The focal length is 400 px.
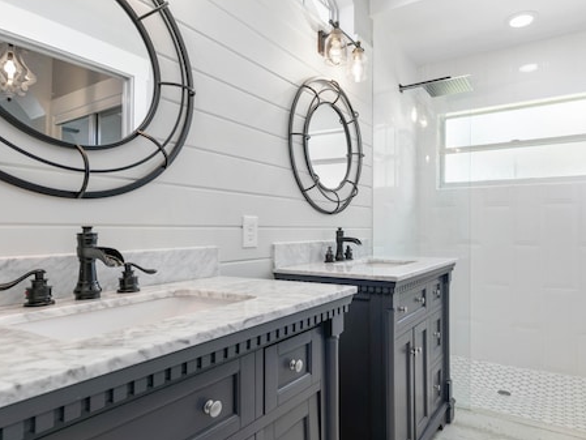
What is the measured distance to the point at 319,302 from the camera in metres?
0.97

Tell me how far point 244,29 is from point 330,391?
4.47 ft

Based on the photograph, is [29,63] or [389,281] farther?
[389,281]

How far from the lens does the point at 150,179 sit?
1241mm

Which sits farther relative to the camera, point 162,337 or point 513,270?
point 513,270

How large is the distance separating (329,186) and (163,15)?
1098 millimetres

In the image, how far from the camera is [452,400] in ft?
7.06

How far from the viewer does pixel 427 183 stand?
287 centimetres

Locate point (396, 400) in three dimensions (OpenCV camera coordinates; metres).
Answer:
(0.40, 0.70, 1.53)

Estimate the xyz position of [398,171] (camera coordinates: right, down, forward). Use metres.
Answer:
(0.75, -0.34, 2.80)

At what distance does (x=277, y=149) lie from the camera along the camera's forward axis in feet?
5.78

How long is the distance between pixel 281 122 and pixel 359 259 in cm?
94

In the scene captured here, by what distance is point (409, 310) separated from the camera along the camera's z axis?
1.66 meters

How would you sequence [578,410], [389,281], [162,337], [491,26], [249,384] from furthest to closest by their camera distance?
[491,26] > [578,410] > [389,281] > [249,384] > [162,337]

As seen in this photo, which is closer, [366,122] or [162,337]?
[162,337]

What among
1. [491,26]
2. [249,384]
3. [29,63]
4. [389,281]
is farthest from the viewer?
[491,26]

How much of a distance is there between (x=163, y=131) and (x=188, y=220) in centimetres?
29

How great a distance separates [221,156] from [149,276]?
51cm

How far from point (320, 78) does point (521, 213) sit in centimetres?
188

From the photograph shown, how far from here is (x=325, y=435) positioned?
108 cm

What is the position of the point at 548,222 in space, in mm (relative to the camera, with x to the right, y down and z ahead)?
(1849, 19, 2766)

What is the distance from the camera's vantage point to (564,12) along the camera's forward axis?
2.42 m

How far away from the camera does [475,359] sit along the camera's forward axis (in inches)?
119
